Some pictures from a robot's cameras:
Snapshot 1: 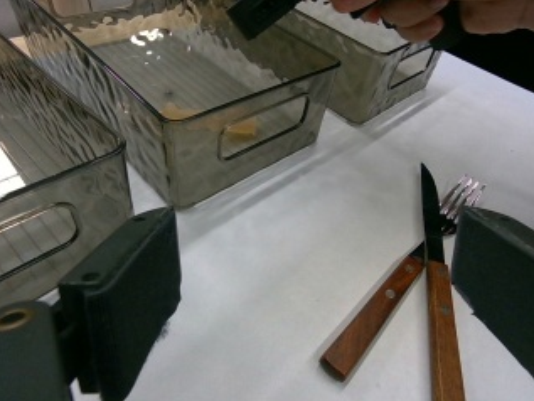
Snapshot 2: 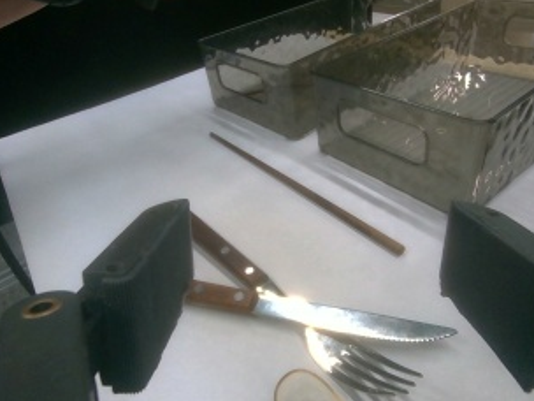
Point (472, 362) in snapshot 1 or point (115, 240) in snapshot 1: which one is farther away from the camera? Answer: Point (472, 362) in snapshot 1
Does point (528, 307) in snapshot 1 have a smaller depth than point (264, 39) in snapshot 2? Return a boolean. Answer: True
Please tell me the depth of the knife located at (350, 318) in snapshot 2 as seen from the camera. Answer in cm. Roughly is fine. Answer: Approximately 21 centimeters
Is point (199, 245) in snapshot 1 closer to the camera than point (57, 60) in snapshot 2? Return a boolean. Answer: True
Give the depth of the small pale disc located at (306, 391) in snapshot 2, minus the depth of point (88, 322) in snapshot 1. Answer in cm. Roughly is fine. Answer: 12 centimeters
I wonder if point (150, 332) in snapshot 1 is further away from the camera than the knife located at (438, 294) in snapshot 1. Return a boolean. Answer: False
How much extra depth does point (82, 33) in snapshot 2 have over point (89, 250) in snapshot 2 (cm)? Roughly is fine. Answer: Approximately 75 centimeters
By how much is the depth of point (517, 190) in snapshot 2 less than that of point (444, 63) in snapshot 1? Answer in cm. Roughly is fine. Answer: 22 centimeters
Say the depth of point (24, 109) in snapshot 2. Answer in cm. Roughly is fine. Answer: Approximately 112 centimeters
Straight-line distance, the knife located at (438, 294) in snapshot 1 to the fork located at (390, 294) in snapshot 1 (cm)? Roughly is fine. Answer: Approximately 3 centimeters
